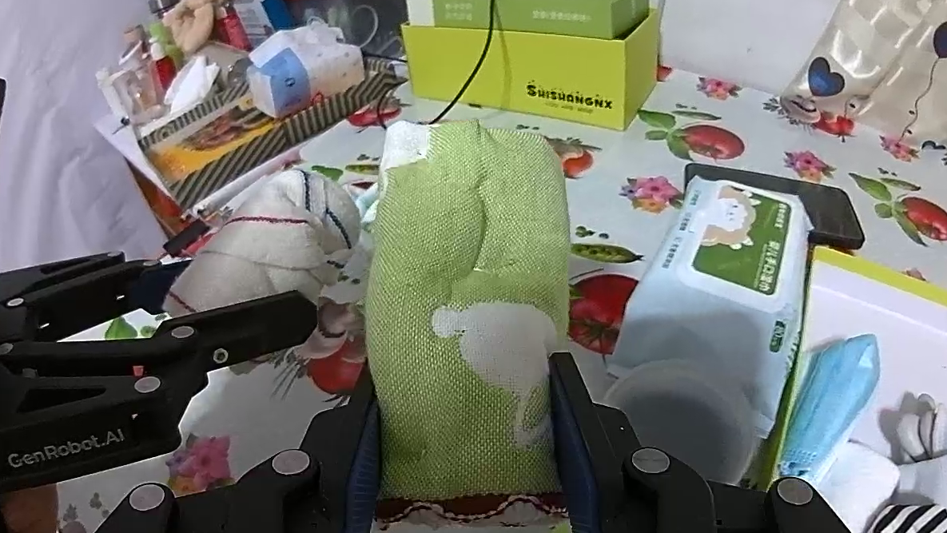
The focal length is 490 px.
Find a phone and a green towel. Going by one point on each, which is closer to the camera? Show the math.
Phone: pixel (836, 225), depth ≈ 31.2 cm
Green towel: pixel (467, 283), depth ≈ 11.3 cm
Depths: 11.3 < 31.2
Closer to the camera: green towel
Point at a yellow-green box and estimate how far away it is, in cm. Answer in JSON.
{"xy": [539, 73], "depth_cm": 47.9}
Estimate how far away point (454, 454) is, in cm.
9.1
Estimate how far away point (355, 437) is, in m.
0.084
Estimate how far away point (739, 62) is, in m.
0.502
